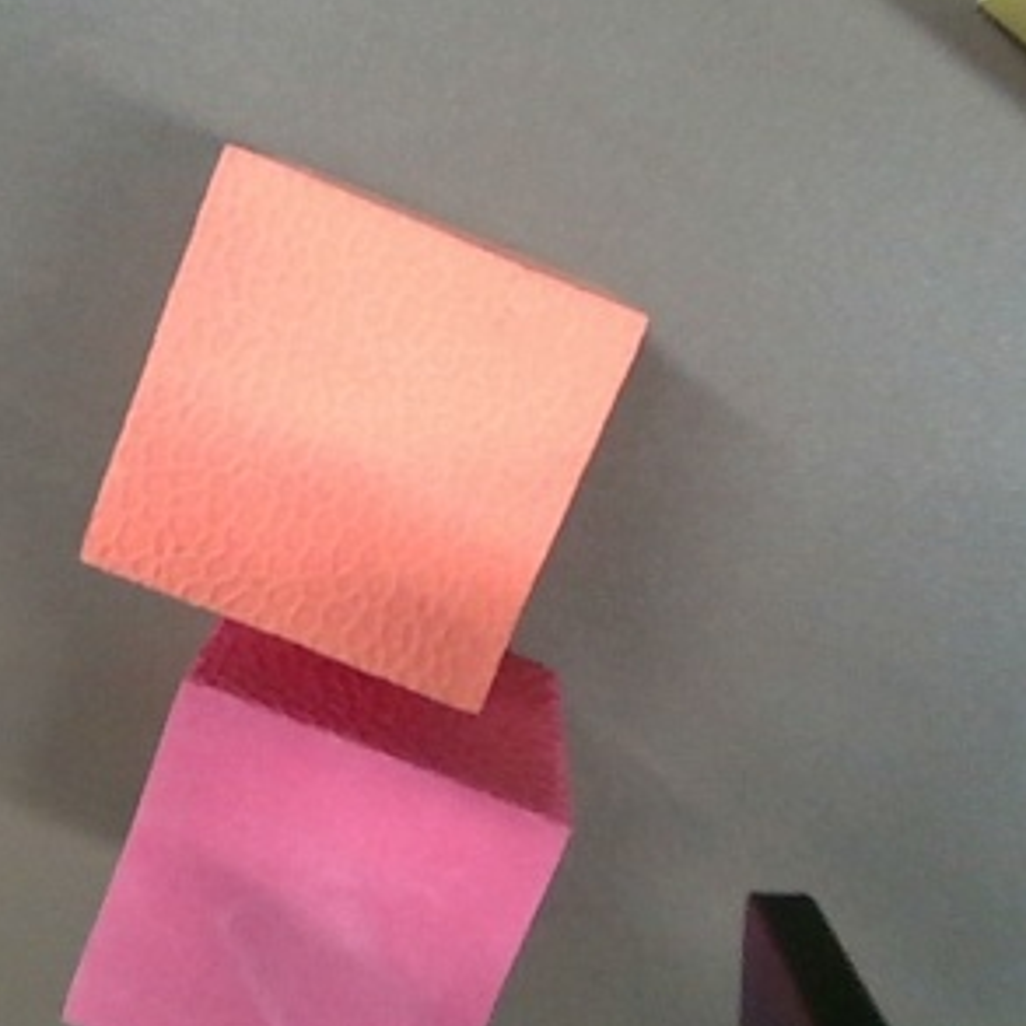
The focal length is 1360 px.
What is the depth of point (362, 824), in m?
0.194
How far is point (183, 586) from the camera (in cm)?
18.6
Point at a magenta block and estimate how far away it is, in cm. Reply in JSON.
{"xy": [344, 838], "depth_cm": 19.5}
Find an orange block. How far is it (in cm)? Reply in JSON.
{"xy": [369, 407], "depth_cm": 18.0}
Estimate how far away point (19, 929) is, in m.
0.264
